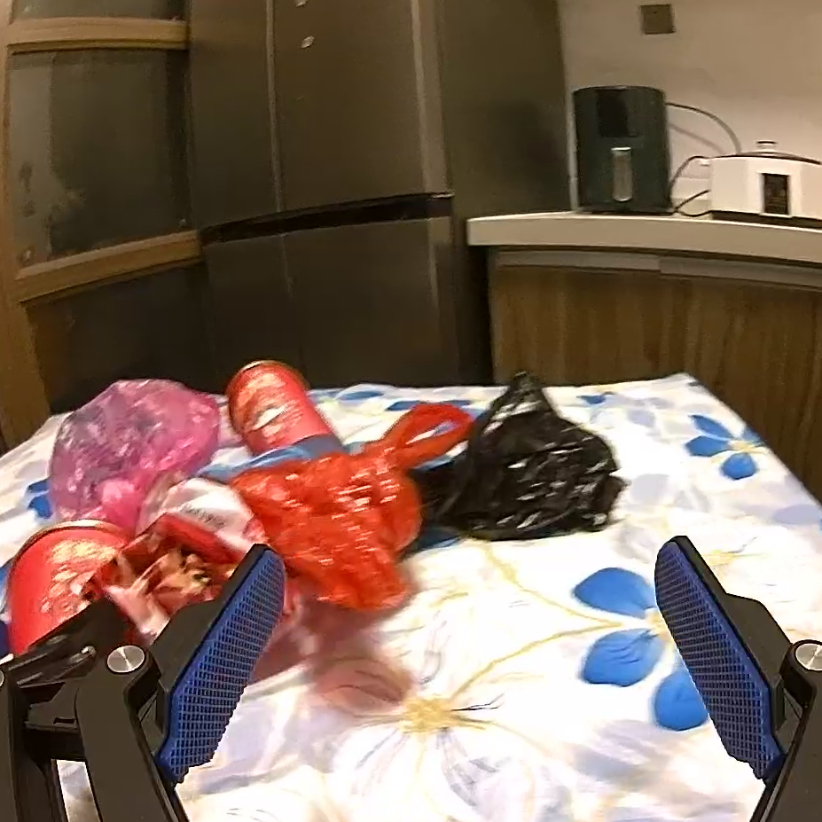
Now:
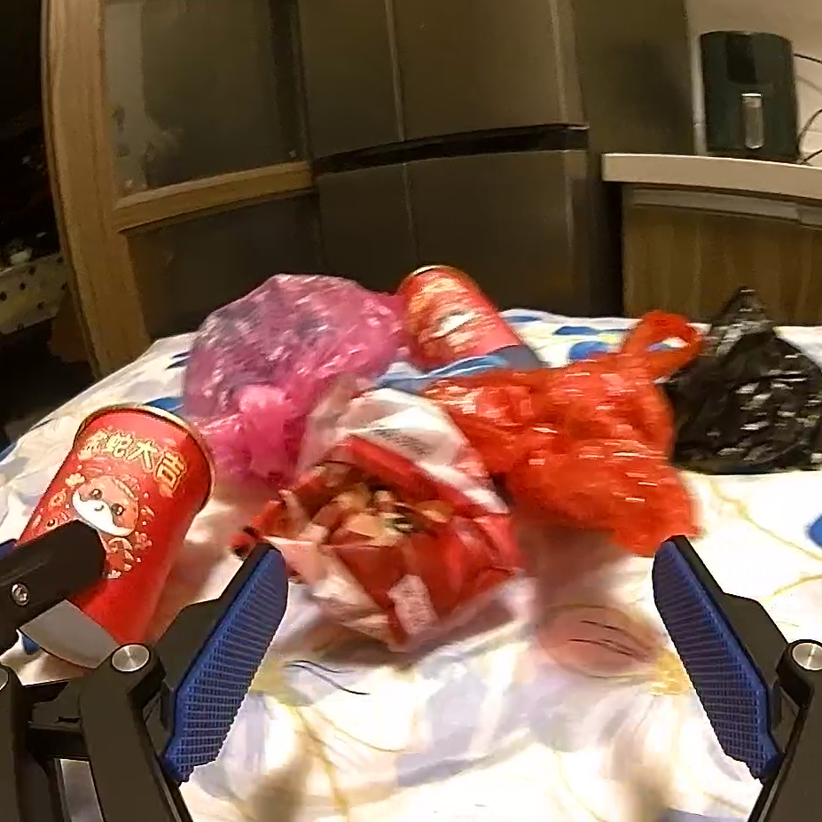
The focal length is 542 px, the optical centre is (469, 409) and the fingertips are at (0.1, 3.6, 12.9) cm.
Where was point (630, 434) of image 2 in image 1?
[366, 516]
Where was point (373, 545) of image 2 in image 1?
[183, 594]
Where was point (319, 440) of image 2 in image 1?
[149, 518]
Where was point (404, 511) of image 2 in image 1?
[205, 569]
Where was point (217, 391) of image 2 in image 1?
[80, 486]
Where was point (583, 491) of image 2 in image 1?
[324, 564]
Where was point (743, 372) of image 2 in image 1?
[516, 449]
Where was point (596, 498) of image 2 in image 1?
[333, 570]
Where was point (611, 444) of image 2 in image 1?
[344, 529]
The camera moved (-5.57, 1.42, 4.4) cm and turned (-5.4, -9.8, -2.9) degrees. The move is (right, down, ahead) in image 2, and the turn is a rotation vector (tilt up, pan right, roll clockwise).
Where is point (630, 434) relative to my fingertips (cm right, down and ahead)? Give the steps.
Same point in image 1: (366, 516)
Lens distortion: small
With the camera's turn undone = (366, 516) rotated by (5.4, 9.8, 2.9) degrees = (457, 459)
Shift in x = 457 − 630 = -173 px
Pixels from centre = 457 − 469 = -12 px
Depth = (focal length × move right − pixels from centre × move ahead) ÷ shift = (542 × (-5.57) − (-12) × 4.4) ÷ (-173) = (-3018.94 − (-52.8)) ÷ (-173) = -2966.14 ÷ (-173) = 17.1 cm
Right of the camera ≈ 5.3 cm
Down from the camera ≈ 0.8 cm
From the fingertips = (right, down, depth) − fingertips = (5.3, 0.8, 17.1) − (0.1, 3.6, 12.9) = (5.2, -2.8, 4.2) cm
If I closed now, would that point be between the fingertips? no
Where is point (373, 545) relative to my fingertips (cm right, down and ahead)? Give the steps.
Same point in image 1: (183, 594)
Lens distortion: too large to triangulate
Estimated depth ≈ 15.0 cm
Right of the camera ≈ -2.8 cm
Down from the camera ≈ 3.9 cm
From the fingertips = (right, down, depth) − fingertips = (-2.8, 3.9, 15.0) − (0.1, 3.6, 12.9) = (-2.9, 0.3, 2.1) cm
If I closed now, would that point be between the fingertips? no
